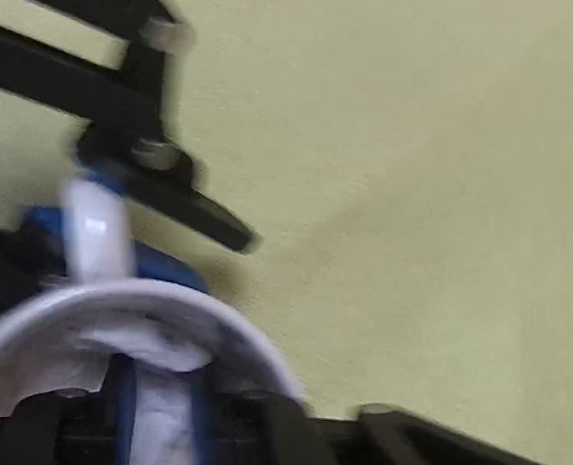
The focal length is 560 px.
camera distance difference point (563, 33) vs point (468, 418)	10 cm
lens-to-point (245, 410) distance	10 cm
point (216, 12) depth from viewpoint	23 cm
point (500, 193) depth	28 cm
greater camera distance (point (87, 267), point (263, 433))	point (87, 267)
